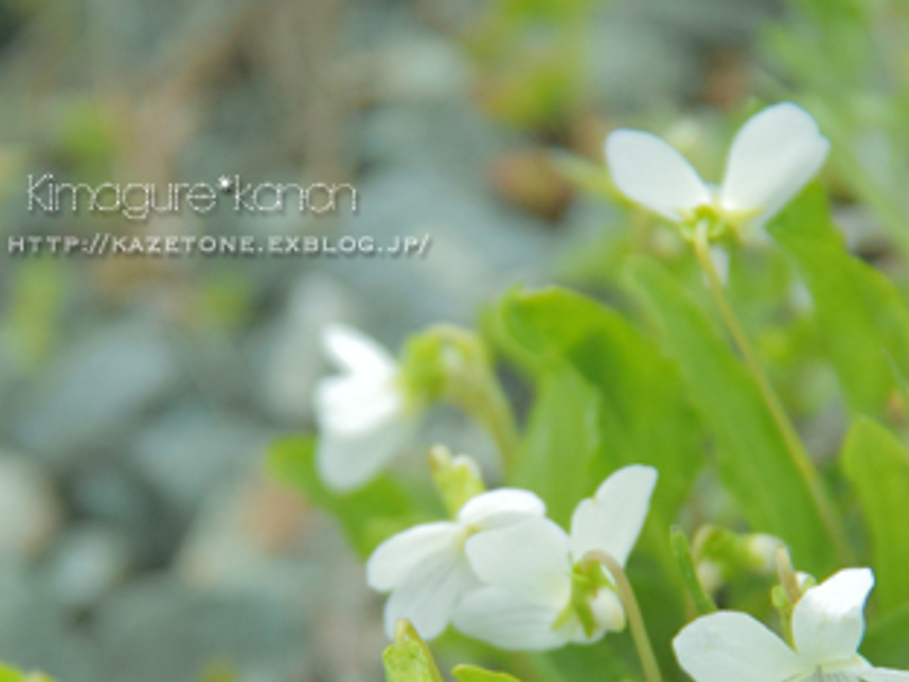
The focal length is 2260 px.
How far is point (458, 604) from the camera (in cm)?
16.9
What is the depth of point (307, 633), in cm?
28.3
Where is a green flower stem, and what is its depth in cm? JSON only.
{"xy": [770, 394], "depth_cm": 18.6}
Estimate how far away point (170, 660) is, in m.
0.287
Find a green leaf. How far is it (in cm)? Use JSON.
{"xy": [735, 418], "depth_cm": 19.2}
